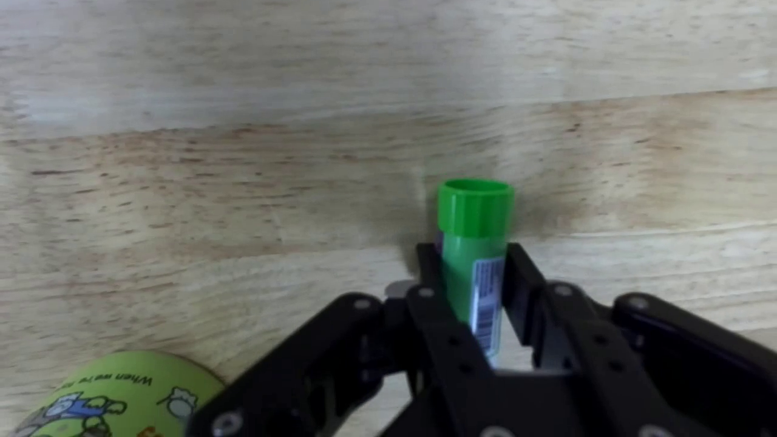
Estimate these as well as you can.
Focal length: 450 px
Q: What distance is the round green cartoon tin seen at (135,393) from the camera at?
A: The camera is 161 mm from the round green cartoon tin seen at (135,393).
